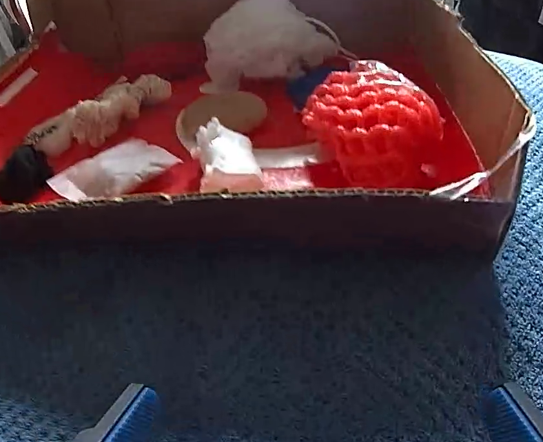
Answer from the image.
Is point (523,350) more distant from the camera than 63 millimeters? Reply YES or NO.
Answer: YES
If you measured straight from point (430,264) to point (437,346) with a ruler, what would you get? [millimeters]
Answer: ~38 millimeters
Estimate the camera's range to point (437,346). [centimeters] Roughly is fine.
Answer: About 13 centimeters.
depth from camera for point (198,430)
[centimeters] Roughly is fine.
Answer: That's 11 centimeters.
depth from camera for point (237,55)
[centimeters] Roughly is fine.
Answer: Close to 27 centimeters.
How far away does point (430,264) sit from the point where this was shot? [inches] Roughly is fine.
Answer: About 6 inches.
